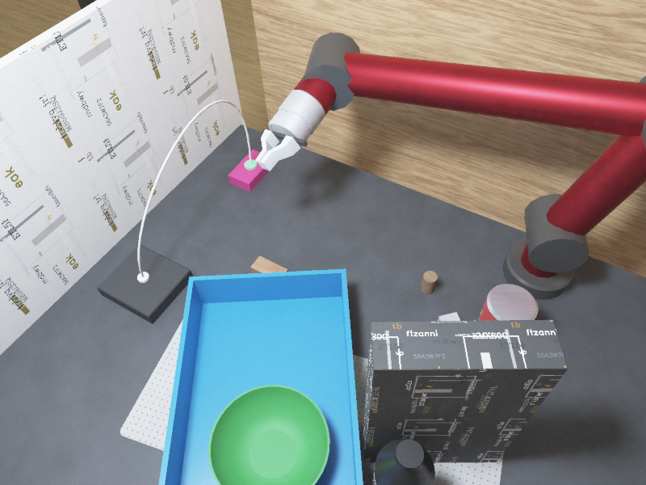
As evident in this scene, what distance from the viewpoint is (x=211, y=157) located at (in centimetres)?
115.9

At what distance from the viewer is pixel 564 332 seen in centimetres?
86.3

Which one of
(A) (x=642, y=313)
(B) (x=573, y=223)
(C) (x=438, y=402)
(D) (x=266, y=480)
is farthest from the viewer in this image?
(A) (x=642, y=313)

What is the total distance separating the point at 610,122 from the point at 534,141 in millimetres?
327

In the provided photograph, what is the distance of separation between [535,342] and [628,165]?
12.79 inches

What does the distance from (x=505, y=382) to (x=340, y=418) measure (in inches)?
12.88

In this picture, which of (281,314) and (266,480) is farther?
(281,314)

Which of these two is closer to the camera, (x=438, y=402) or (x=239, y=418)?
(x=438, y=402)

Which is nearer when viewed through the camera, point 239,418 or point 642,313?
point 239,418

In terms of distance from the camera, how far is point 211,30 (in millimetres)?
1018

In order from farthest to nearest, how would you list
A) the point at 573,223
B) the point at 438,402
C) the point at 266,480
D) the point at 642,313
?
the point at 642,313, the point at 573,223, the point at 266,480, the point at 438,402

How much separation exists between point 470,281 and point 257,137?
581 mm

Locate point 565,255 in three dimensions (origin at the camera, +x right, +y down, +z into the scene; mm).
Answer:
(378, 20, 814)

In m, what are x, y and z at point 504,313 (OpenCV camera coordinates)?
(0.265, 0.103, 0.764)

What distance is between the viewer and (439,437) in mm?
658

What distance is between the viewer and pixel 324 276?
2.849ft

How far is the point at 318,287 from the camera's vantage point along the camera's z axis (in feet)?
2.93

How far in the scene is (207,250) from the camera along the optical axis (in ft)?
3.27

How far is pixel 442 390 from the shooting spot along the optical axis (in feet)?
1.78

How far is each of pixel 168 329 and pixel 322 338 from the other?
26.5cm

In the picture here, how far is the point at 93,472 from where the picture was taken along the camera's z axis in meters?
0.75

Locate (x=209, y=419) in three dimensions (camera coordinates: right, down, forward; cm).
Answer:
(-17.2, 26.7, 79.0)

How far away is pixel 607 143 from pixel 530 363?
0.58 metres
